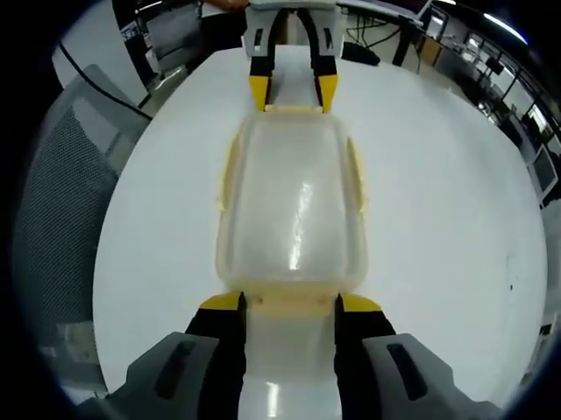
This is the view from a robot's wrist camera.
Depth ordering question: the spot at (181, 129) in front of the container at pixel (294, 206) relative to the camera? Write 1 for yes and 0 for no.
0

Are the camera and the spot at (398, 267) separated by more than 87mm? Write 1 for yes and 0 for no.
1

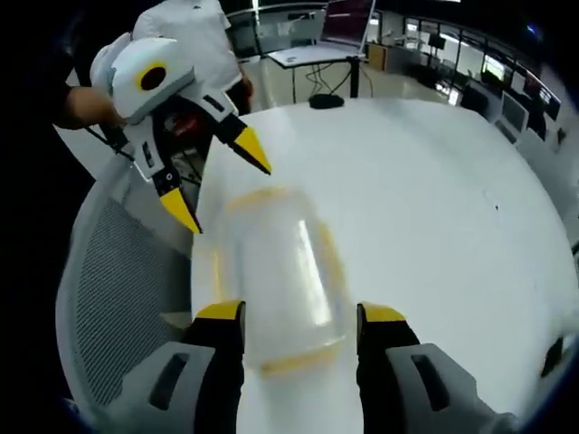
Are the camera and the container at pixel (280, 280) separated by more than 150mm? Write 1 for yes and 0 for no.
1

